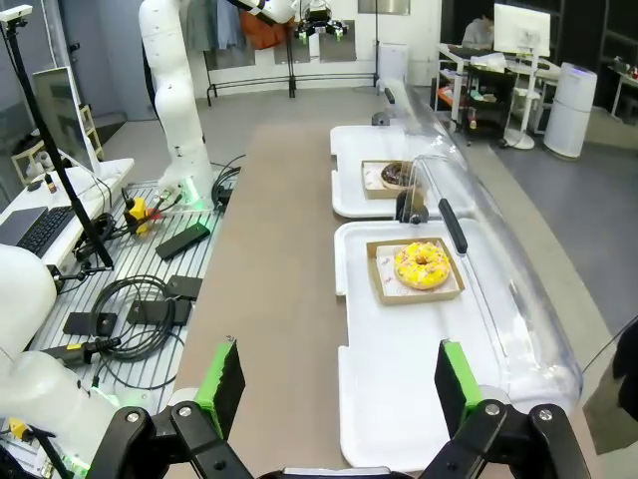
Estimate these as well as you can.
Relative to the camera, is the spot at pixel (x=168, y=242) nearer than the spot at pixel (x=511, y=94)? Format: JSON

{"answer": true}

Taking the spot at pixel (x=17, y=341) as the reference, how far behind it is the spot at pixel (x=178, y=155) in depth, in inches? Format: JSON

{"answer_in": 26.3}

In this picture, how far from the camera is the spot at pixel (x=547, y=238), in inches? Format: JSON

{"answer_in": 76.9}

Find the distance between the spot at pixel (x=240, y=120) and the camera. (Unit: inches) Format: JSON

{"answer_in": 133.6}

